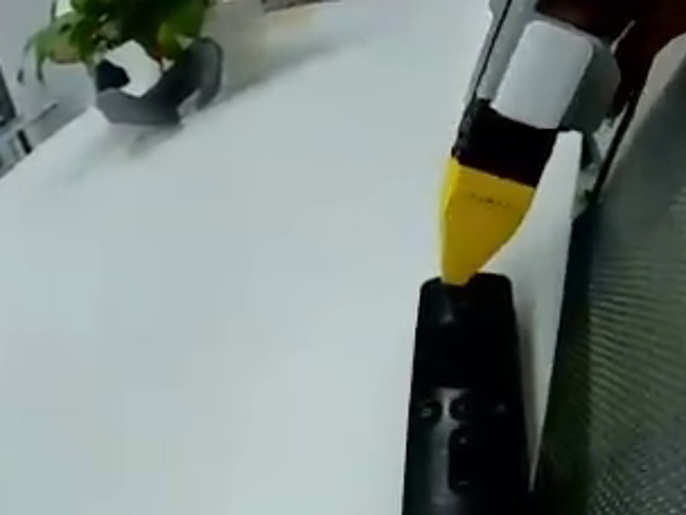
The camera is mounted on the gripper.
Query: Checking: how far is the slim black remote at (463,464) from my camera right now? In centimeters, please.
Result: approx. 11.2 cm
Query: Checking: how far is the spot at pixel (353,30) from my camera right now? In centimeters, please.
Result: approx. 78.3 cm
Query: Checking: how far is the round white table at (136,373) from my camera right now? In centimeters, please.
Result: approx. 21.7 cm
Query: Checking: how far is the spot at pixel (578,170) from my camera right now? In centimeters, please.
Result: approx. 26.1 cm
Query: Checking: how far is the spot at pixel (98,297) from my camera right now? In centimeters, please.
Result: approx. 28.8 cm
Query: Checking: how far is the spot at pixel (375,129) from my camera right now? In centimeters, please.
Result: approx. 36.8 cm
